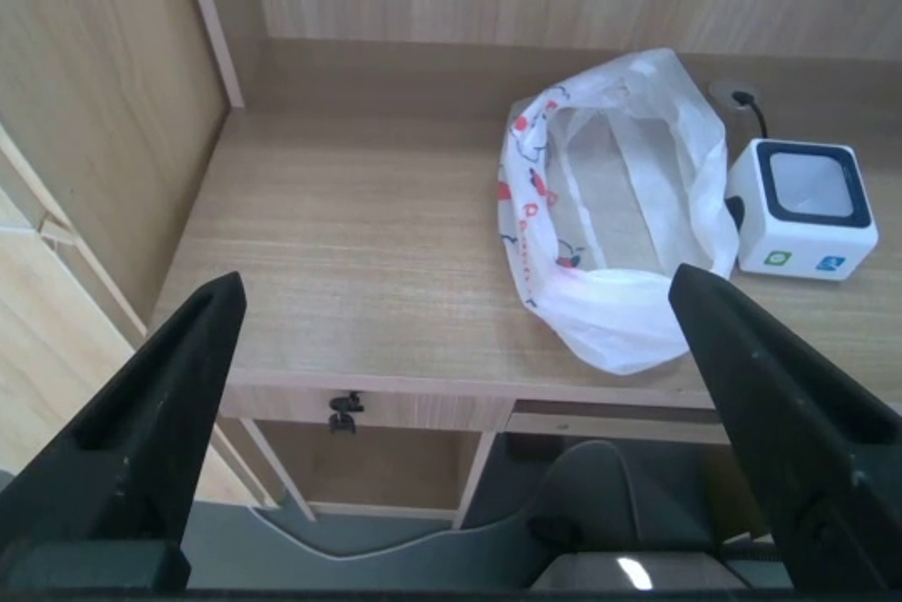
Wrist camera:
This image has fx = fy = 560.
the bag width: 20.1 cm
the bag depth (from camera): 54.4 cm
